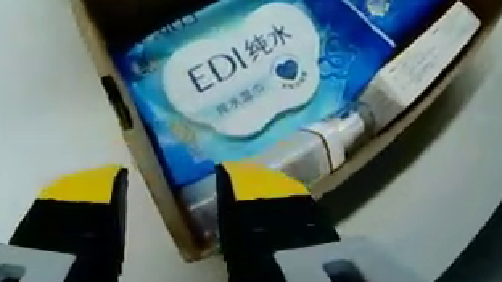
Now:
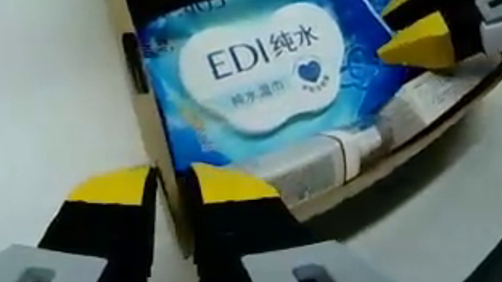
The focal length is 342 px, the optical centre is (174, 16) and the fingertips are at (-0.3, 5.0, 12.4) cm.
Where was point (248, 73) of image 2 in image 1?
[228, 81]
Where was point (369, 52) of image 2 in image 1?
[344, 39]
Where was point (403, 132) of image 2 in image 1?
[384, 115]
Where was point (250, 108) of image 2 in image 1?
[234, 114]
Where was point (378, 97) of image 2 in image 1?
[358, 83]
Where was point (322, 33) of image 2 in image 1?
[295, 29]
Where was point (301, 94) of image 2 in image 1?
[282, 92]
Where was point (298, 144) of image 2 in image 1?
[283, 141]
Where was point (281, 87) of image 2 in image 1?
[262, 89]
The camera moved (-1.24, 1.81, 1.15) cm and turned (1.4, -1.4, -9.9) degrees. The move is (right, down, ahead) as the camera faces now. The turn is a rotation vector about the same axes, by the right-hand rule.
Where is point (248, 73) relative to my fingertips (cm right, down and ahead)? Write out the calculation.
Match in image 1: (228, 81)
Lens distortion: small
Without the rotation = (228, 81) rotated by (-1.4, 1.4, 9.9) degrees = (224, 99)
Disparity in y = 99 - 73 = 26 px
Pixels from centre = 99 - 16 = 83 px
Depth = (focal length * move down - pixels from centre * move ahead) / disparity = (342 * 1.81 - 83 * 1.15) / 26 = (619.02 - 95.45) / 26 = 523.57 / 26 = 20.1 cm
Right of the camera = (x - centre x) * depth / focal length = (248 - 174) * 20.1 / 342 = 4.3 cm
Down from the camera = (y - centre y) * depth / focal length = (73 - 16) * 20.1 / 342 = 3.4 cm
Offset = (right, down, depth) - fingertips = (4.3, 3.4, 20.1) - (-0.3, 5.0, 12.4) = (4.6, -1.6, 7.7) cm
If I closed now, would that point be between the fingertips? no
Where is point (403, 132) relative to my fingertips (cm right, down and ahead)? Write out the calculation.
Match in image 1: (384, 115)
Lens distortion: large, but it has little effect on this depth
Without the rotation = (384, 115) rotated by (-1.4, 1.4, 9.9) degrees = (376, 162)
Disparity in y = 162 - 132 = 30 px
Pixels from centre = 162 - 16 = 146 px
Depth = (focal length * move down - pixels from centre * move ahead) / disparity = (342 * 1.81 - 146 * 1.15) / 30 = (619.02 - 167.9) / 30 = 451.12 / 30 = 15.0 cm
Right of the camera ~ 12.7 cm
Down from the camera ~ 6.5 cm
Offset = (right, down, depth) - fingertips = (12.7, 6.5, 15.0) - (-0.3, 5.0, 12.4) = (13.0, 1.5, 2.6) cm
If I closed now, would that point be between the fingertips? no
